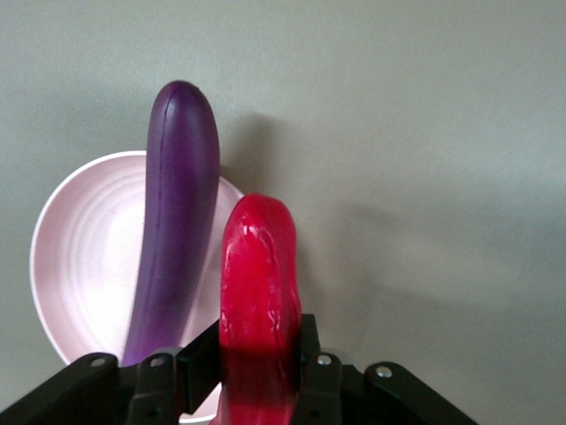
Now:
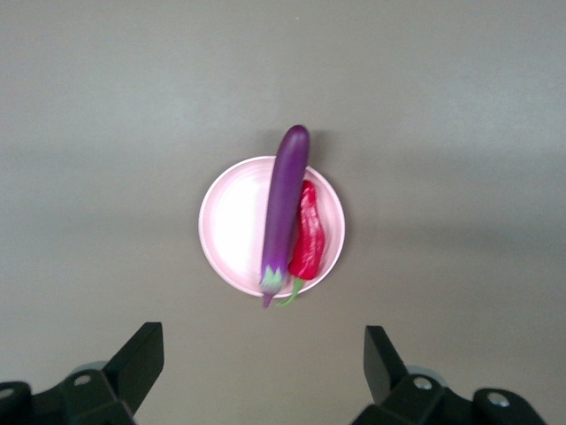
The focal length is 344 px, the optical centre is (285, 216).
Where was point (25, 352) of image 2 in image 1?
out of view
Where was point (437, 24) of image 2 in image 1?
out of view
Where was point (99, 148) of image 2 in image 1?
out of view
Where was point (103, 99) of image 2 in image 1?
out of view
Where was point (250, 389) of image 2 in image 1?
out of view
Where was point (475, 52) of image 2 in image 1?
out of view
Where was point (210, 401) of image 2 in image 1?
out of view
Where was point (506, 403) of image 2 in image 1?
on the gripper
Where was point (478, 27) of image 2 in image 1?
out of view
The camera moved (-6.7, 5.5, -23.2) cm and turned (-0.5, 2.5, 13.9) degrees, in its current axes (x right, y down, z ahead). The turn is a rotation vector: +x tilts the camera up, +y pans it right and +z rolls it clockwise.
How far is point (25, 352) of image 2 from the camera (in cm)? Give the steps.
Same point in image 1: out of view, so can't triangulate
Estimated depth ≈ 57.7 cm
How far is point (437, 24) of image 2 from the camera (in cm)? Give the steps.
Same point in image 1: out of view, so can't triangulate
Estimated depth ≈ 41.3 cm
